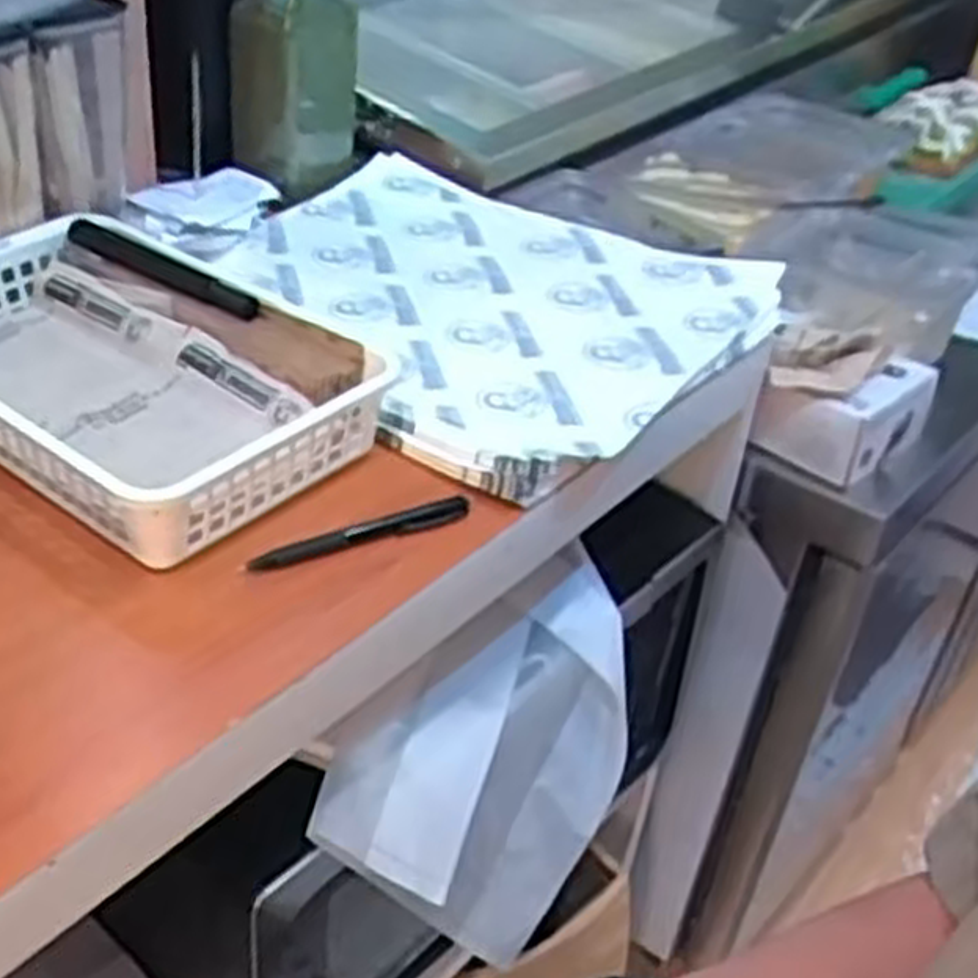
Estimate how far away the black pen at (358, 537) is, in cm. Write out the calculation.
Edges: (246, 570), (470, 504)
True size across the view ~ 12.5 cm
Size in the image = sqrt((470 - 246)**2 + (570 - 504)**2) = 234 px
Focal length ~ 1230 px
Depth = focal length * true size / size in the image = 1230 * 12.5 / 234 = 65.7 cm
